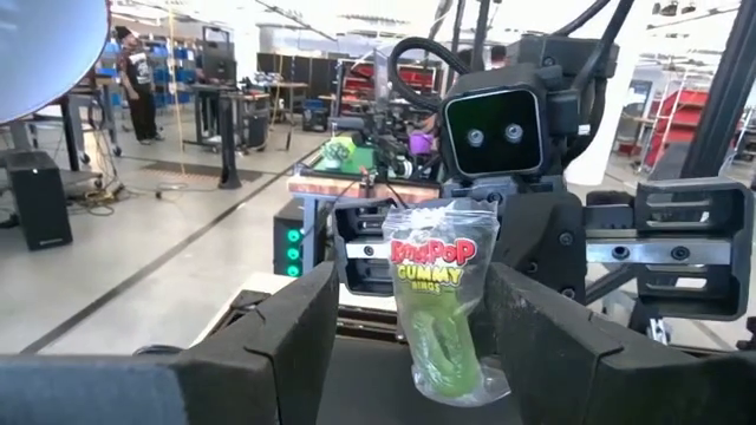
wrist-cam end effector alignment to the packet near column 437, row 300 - right: 6 mm and down: 5 mm
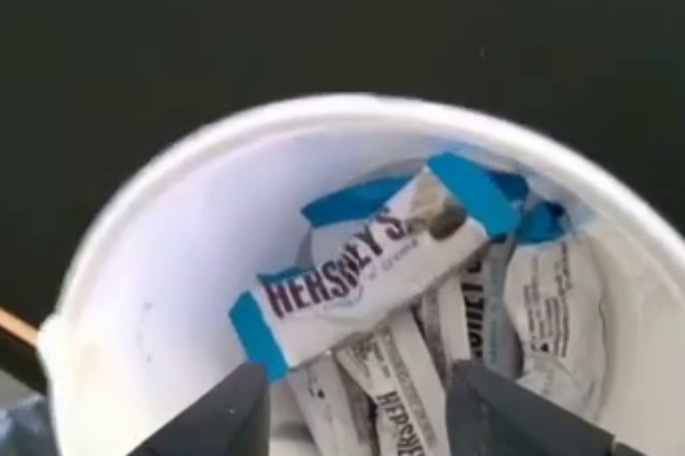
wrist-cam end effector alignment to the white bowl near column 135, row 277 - left: 51 mm and up: 2 mm
